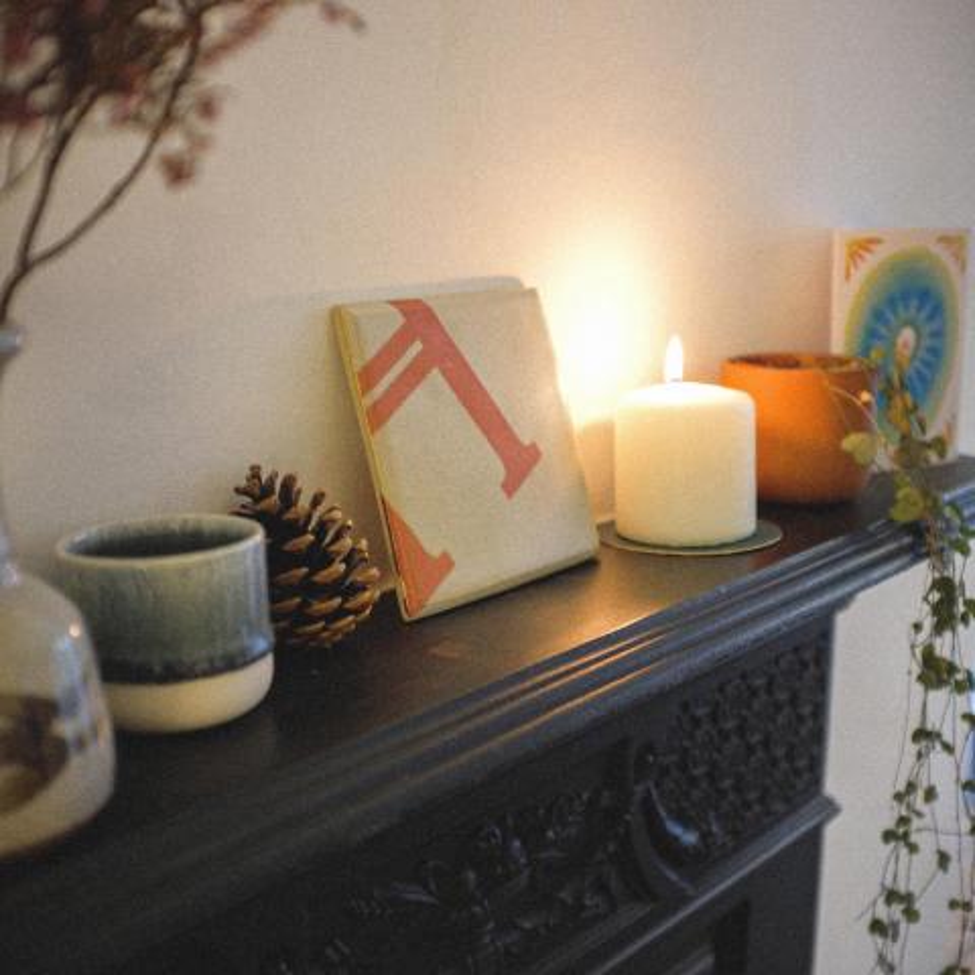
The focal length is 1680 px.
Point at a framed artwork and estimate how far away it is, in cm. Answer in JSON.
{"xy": [468, 441], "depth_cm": 79.8}
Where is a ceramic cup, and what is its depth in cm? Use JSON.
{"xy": [175, 616], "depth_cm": 64.2}
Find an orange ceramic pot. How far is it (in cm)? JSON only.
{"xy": [805, 423], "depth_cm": 92.6}
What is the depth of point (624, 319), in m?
0.920
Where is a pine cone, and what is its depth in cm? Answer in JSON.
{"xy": [309, 561], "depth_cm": 71.1}
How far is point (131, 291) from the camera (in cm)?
70.2
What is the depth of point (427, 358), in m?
0.789
